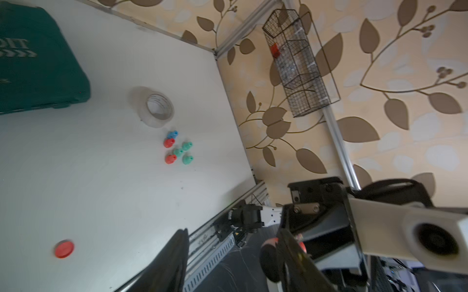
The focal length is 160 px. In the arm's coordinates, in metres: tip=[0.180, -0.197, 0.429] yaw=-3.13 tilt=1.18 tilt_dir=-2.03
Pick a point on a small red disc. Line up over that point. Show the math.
Small red disc: at (64, 249)
Spot straight below the gripper: (84, 240)
Error right in the image ≈ -0.026 m
Error up in the image ≈ -0.014 m
Image right, in the arm's axes = (cos(yaw), sin(yaw)) = (cos(-3.13), sin(-3.13)) = (-1.000, -0.012)
Image up, in the arm's axes = (-sin(yaw), cos(yaw)) = (0.012, -1.000)
Move = error right × image right + error up × image up = -0.026 × (-1.000, -0.012) + (-0.014) × (0.012, -1.000) = (0.026, 0.014) m
New position = tip + move = (0.180, -0.197) + (0.026, 0.014) = (0.206, -0.183) m
Length of the move = √(0.026² + 0.014²) = 0.030 m
Lined up to begin with (within 0.02 m)? 0.030 ≥ 0.02, so no
